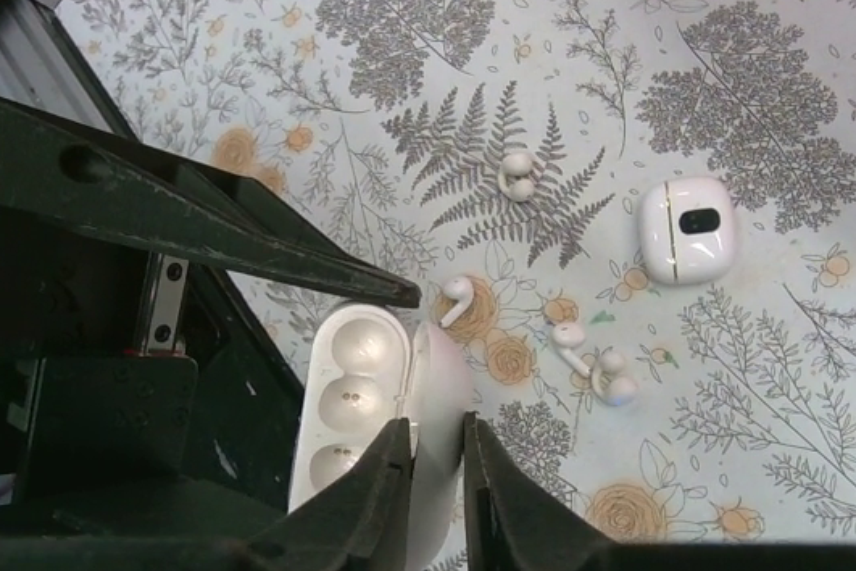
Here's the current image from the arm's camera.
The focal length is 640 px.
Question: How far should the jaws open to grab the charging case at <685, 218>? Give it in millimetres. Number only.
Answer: 45

